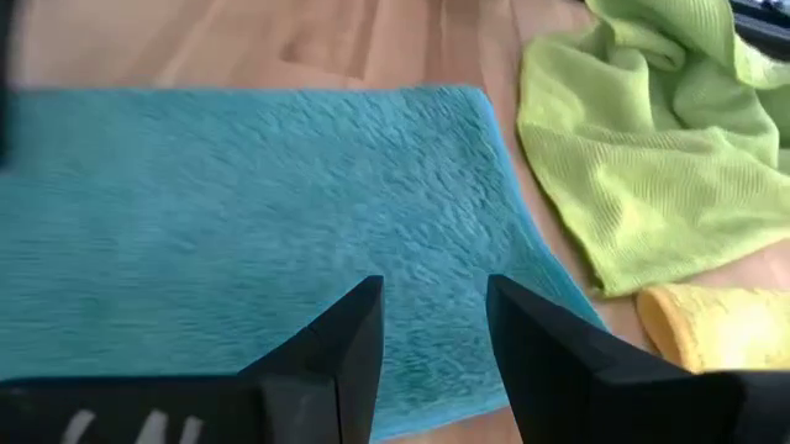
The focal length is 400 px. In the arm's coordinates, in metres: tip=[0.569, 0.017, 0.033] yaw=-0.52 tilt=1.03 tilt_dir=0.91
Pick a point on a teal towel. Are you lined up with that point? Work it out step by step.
Teal towel: pixel (206, 207)
Going straight down, the gripper lands at: (408, 335)
Error right in the image ≈ -0.075 m
Error up in the image ≈ 0.040 m
Image right, in the arm's axes = (cos(yaw), sin(yaw)) = (cos(-0.52), sin(-0.52)) = (0.868, -0.497)
Image up, in the arm's axes = (-sin(yaw), cos(yaw)) = (0.497, 0.868)
Move = error right · image right + error up · image up = -0.075 · (0.868, -0.497) + 0.040 · (0.497, 0.868) = (-0.045, 0.072) m
Target = tip + move = (0.569, 0.017) + (-0.045, 0.072) = (0.524, 0.089) m
Distance to move = √((-0.045)² + 0.072²) = 0.085 m
Lined up (within 0.02 m)? 0.085 ≥ 0.02, so no
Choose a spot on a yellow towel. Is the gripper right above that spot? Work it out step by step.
Yellow towel: pixel (717, 328)
Going straight down, the gripper lands at: (408, 335)
Error right in the image ≈ 0.122 m
Error up in the image ≈ 0.010 m
Image right, in the arm's axes = (cos(yaw), sin(yaw)) = (cos(-0.52), sin(-0.52)) = (0.868, -0.497)
Image up, in the arm's axes = (-sin(yaw), cos(yaw)) = (0.497, 0.868)
Move = error right · image right + error up · image up = 0.122 · (0.868, -0.497) + 0.010 · (0.497, 0.868) = (0.111, -0.052) m
Target = tip + move = (0.569, 0.017) + (0.111, -0.052) = (0.680, -0.035) m
Distance to move = √(0.111² + (-0.052)²) = 0.123 m
Lined up (within 0.02 m)? 0.123 ≥ 0.02, so no
